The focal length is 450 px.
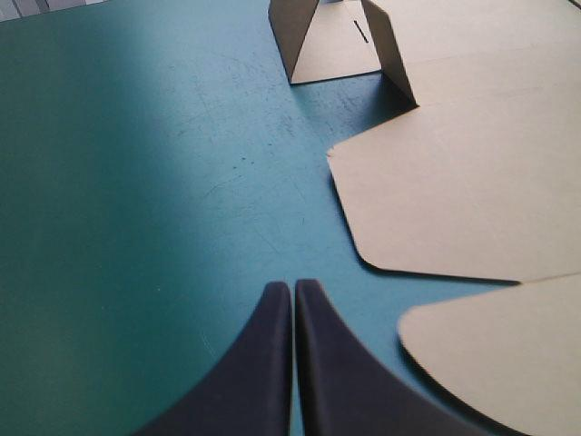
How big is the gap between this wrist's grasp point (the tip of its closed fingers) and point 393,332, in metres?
0.184

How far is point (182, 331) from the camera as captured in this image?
294 millimetres

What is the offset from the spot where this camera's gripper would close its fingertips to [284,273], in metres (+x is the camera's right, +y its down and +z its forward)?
(-0.003, 0.024, 0.199)

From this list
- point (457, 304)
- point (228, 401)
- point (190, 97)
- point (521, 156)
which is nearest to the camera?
point (228, 401)

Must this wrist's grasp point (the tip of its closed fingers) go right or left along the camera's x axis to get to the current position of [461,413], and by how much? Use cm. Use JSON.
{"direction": "right", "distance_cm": 9.4}

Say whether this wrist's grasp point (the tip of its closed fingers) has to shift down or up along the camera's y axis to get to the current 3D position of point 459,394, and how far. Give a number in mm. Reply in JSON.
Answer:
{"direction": "down", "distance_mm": 81}

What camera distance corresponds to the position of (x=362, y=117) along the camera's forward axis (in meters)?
0.441

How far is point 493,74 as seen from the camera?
0.475 metres

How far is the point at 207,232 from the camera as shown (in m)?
0.350

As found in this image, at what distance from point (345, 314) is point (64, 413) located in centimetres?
17.7

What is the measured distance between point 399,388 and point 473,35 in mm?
552

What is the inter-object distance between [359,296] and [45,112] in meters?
0.389

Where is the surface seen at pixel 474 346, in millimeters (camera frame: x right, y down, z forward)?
(113, 91, 274)

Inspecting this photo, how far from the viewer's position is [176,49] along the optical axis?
0.564m

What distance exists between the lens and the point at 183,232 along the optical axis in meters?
0.353

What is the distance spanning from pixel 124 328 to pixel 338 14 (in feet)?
1.570

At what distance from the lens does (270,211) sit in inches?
14.24

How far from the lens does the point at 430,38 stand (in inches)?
21.17

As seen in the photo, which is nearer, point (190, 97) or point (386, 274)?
point (386, 274)

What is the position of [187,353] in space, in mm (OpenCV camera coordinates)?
(-62, 99, 283)

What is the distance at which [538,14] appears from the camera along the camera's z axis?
0.558m

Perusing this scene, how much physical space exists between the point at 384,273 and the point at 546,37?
15.27 inches

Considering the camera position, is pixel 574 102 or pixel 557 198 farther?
pixel 574 102

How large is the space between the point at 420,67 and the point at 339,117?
12.5 cm

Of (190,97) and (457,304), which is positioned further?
(190,97)

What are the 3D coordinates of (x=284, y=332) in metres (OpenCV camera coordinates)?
(0.000, 0.028, 0.090)

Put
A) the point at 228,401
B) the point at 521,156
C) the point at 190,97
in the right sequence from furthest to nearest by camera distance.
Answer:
1. the point at 190,97
2. the point at 521,156
3. the point at 228,401
